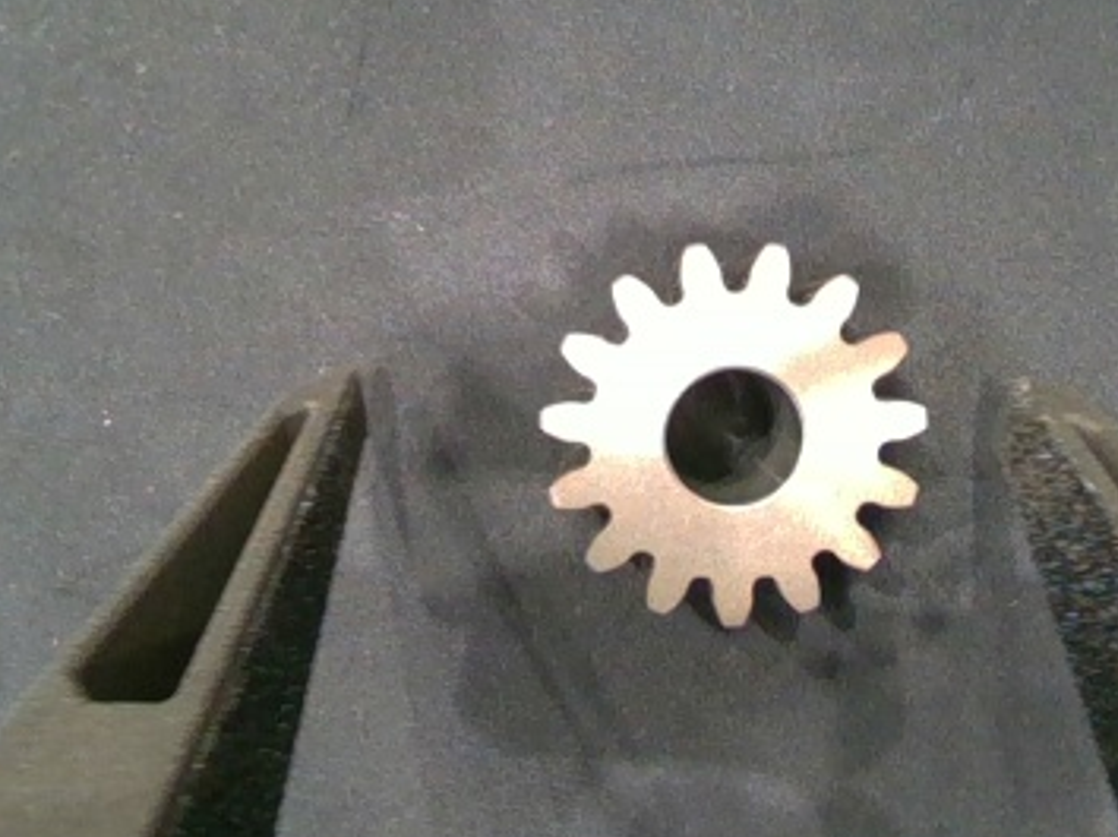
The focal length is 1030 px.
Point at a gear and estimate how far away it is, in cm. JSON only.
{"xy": [734, 424], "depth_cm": 13.4}
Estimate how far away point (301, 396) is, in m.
0.116
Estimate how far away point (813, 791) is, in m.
0.143
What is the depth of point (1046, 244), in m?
0.134
